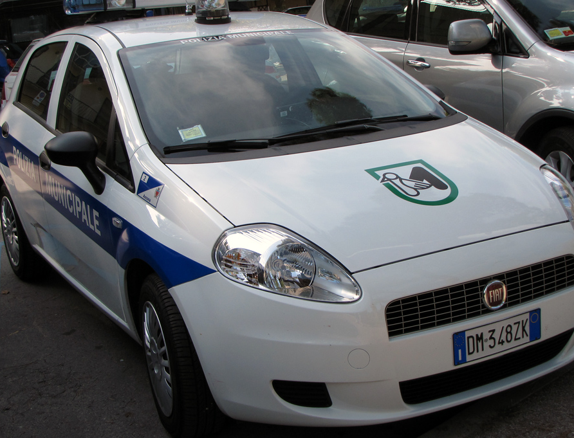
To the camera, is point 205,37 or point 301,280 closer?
point 301,280

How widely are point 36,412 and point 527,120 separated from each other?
3389 millimetres

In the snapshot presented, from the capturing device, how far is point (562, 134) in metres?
4.21

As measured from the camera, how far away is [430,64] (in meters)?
5.38

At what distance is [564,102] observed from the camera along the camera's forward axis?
4.18 metres

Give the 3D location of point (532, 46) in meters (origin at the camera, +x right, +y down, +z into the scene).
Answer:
(1.63, -1.14, 4.52)

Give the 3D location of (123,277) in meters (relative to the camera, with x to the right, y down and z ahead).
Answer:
(-0.73, 0.26, 3.07)

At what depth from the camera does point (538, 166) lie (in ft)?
10.1

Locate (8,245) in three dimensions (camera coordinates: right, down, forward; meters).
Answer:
(-2.02, 0.19, 5.00)

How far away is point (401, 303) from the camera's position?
7.73 feet

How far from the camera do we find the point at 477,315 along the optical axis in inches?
95.5

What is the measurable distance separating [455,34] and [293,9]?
494 inches

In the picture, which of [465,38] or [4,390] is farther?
[465,38]

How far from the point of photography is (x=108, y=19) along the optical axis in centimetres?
485

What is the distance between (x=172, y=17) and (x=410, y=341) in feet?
9.30

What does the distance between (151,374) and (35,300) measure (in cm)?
192

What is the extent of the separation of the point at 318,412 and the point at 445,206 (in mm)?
911

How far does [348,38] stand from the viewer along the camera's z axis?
415 centimetres

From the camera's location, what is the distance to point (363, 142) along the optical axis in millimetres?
3106

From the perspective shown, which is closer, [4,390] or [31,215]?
[4,390]

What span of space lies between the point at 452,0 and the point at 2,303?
3.95m

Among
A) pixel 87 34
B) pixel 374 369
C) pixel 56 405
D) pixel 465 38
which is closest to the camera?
pixel 374 369

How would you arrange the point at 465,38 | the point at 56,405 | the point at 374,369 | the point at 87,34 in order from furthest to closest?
the point at 465,38, the point at 87,34, the point at 56,405, the point at 374,369
